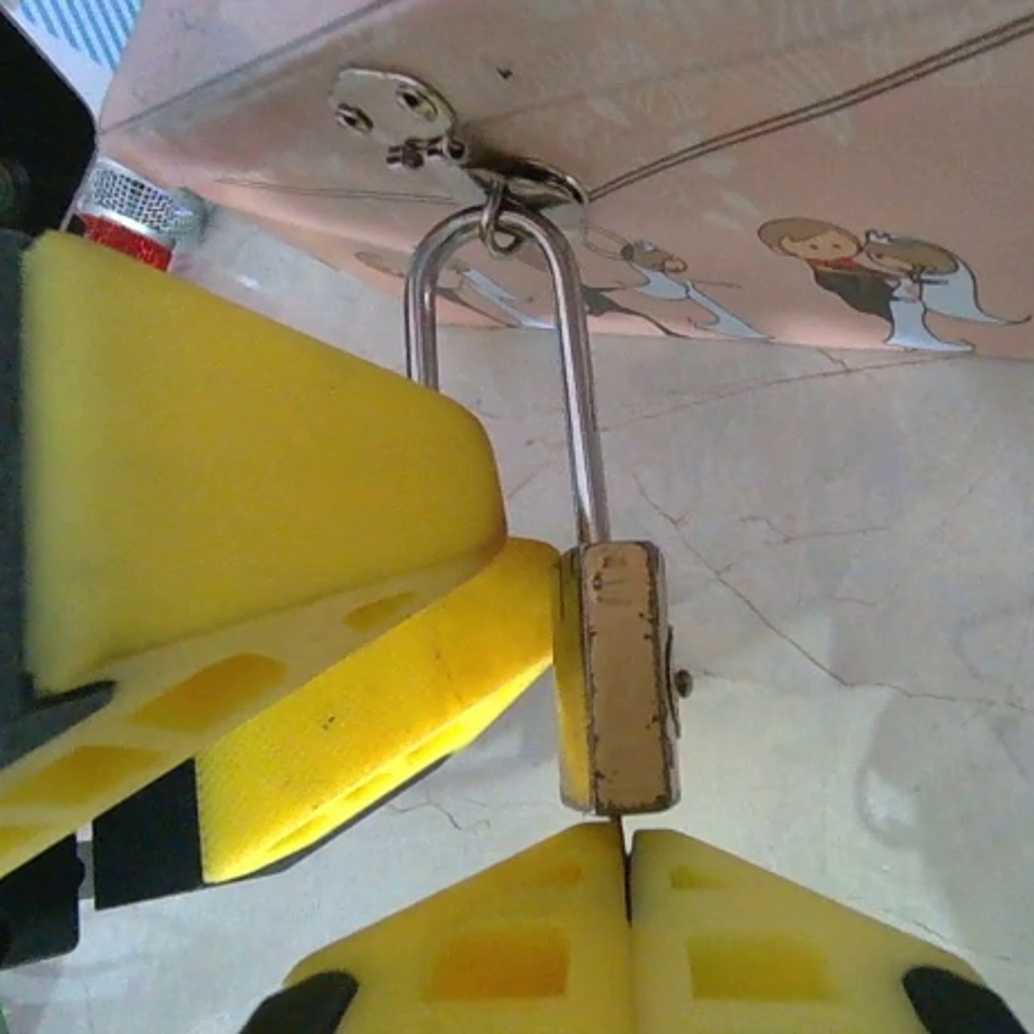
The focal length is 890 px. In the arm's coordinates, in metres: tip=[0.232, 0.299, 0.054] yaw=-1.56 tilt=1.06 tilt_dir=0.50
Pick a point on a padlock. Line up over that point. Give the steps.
Padlock: pixel (621, 675)
Where the gripper would land: (628, 875)
Gap right in the image ≈ 0.009 m
Gap up in the image ≈ 0.017 m
Image right, in the arm's axes = (cos(yaw), sin(yaw)) = (cos(-1.56), sin(-1.56)) = (0.011, -1.000)
Image up, in the arm's axes = (-sin(yaw), cos(yaw)) = (1.000, 0.011)
Move = gap right × image right + gap up × image up = 0.009 × (0.011, -1.000) + 0.017 × (1.000, 0.011) = (0.017, -0.009) m
Target = tip + move = (0.232, 0.299) + (0.017, -0.009) = (0.249, 0.290) m
Distance to move = √(0.017² + (-0.009)²) = 0.019 m
Lined up before moving (within 0.02 m)? 0.019 < 0.02, so yes
